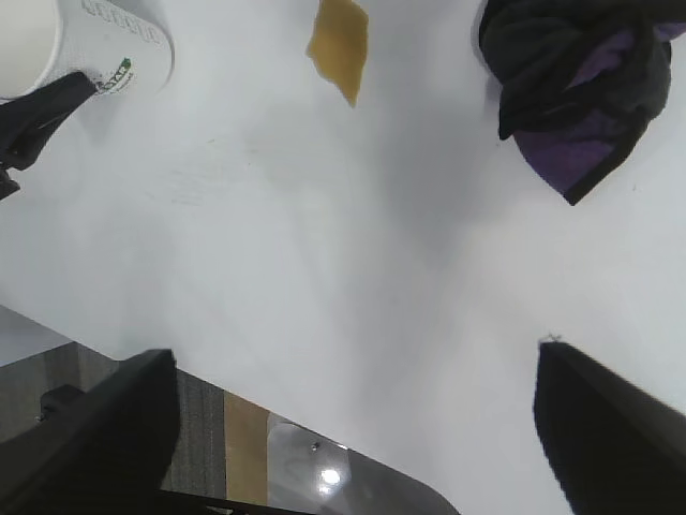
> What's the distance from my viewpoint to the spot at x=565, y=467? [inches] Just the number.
4.3
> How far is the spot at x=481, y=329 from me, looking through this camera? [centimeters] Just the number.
33.8
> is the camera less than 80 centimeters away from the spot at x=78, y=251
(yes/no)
yes
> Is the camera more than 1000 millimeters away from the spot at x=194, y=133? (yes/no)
no
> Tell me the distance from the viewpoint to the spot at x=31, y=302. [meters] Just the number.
0.601
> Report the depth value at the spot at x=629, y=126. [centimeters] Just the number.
25.3
